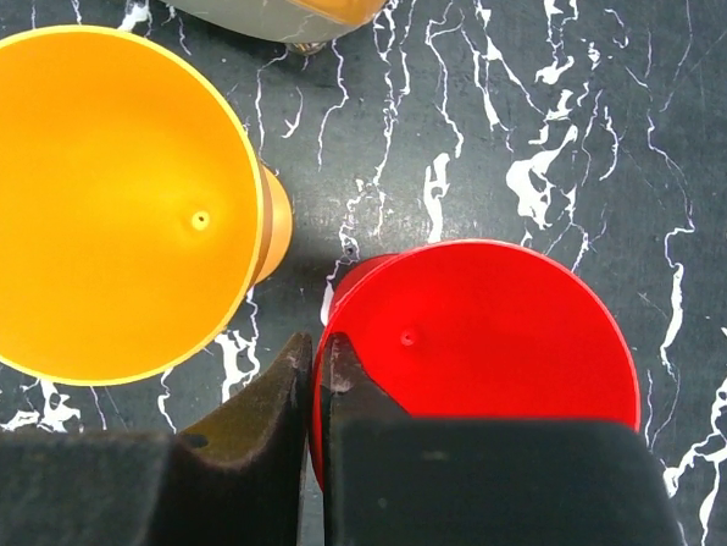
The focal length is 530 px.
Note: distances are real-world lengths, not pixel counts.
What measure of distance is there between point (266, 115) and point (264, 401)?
0.222 metres

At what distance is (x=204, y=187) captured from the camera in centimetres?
21.3

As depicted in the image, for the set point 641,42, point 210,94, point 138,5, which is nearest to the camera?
point 210,94

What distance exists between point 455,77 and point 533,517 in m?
0.289

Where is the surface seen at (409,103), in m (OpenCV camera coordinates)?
(0.024, -0.092, 0.289)

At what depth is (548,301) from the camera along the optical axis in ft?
0.517

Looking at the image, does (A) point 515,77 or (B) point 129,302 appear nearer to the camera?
(B) point 129,302

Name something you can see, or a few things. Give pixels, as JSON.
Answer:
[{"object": "red wine glass", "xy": [486, 336]}, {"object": "yellow wine glass", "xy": [71, 203]}]

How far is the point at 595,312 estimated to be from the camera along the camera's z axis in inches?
5.81

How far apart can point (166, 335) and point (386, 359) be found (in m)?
0.083

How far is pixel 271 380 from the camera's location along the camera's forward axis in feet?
0.343

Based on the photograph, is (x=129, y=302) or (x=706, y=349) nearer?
(x=129, y=302)

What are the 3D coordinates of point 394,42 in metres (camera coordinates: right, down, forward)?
(0.016, -0.124, 0.286)

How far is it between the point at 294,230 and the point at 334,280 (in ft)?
0.115

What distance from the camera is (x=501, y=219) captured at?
0.974 ft

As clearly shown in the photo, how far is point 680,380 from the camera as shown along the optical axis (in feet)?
1.021

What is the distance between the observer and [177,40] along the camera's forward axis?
0.276 meters

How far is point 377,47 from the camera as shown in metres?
0.286
